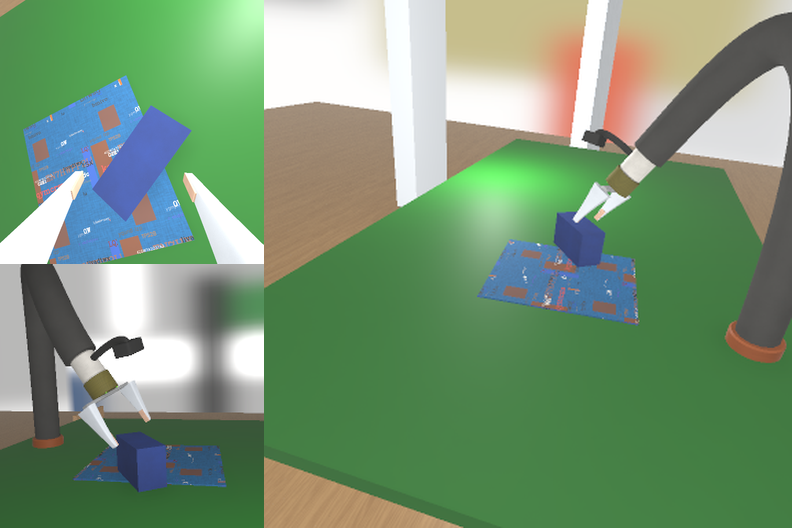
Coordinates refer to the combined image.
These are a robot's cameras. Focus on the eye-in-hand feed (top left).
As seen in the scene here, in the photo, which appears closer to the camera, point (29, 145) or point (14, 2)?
point (29, 145)

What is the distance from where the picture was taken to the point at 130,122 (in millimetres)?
252

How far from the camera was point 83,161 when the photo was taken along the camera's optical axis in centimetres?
26.6

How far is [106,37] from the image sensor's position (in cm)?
29.2

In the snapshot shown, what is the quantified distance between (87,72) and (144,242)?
33.3 centimetres

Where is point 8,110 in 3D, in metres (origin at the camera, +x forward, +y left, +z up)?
(0.340, 0.305, 0.054)

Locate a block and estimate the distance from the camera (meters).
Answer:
[140, 161], 0.162 meters

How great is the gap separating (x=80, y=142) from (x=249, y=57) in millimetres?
324

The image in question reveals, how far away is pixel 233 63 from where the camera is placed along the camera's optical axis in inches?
8.76

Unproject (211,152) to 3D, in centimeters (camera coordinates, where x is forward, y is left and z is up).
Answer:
(21.5, -12.3, -3.3)

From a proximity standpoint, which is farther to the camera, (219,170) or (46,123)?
(46,123)

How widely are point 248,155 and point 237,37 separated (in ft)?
0.627

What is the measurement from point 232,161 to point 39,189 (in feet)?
1.178

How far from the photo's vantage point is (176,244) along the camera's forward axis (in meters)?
0.209

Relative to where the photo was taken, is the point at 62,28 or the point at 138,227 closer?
the point at 138,227

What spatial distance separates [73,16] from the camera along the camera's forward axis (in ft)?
1.064

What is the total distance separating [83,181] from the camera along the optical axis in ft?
0.856

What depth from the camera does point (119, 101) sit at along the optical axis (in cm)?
26.3
